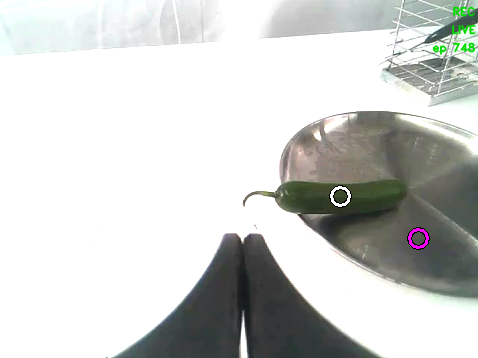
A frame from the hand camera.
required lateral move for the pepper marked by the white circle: Right
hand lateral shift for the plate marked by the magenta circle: 0.153 m right
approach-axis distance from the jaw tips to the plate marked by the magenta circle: 0.174 m
